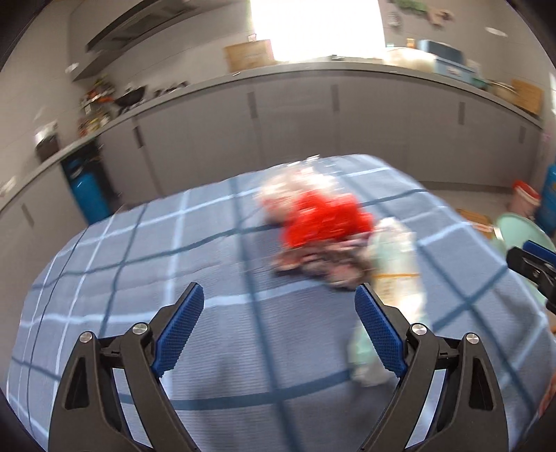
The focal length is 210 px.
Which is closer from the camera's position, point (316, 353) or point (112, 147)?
point (316, 353)

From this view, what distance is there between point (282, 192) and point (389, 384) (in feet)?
0.809

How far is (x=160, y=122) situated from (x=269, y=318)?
133.9cm

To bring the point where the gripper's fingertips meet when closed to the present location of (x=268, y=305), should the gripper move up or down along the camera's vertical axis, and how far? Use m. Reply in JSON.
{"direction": "down", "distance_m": 0.040}

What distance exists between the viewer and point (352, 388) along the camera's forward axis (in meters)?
0.125

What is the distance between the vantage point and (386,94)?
0.849 m

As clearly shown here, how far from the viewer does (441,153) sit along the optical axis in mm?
983

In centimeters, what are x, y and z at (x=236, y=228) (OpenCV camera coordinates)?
(-5.9, 0.1, 29.5)

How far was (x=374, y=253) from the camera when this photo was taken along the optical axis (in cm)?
18.2

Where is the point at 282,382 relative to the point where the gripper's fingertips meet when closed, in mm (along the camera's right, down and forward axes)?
(4, 88, 9)

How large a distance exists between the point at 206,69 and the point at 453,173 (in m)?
1.948

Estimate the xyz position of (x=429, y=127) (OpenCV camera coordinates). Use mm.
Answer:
(872, -579, 906)

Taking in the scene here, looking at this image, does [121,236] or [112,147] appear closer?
[121,236]

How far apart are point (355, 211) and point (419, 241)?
0.105 metres

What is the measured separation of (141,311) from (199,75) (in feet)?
5.788

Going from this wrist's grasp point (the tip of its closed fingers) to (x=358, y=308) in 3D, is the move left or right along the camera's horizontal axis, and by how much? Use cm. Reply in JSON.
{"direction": "right", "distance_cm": 4.5}

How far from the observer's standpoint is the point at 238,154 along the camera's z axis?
3.845ft

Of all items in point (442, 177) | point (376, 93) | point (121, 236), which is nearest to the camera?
point (121, 236)

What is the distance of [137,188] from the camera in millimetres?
1370

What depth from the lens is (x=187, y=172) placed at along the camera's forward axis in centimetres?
127.0

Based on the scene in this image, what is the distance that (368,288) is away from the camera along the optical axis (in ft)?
0.335

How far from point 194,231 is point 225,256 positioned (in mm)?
87

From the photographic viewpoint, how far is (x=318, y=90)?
90.0 centimetres

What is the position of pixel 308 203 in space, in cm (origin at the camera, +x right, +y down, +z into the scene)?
(2.9, -2.4, 20.1)

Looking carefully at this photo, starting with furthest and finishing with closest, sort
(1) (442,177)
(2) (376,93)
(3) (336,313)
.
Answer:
(1) (442,177), (2) (376,93), (3) (336,313)

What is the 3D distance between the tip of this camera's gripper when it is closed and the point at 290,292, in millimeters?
86

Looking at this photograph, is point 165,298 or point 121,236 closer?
point 165,298
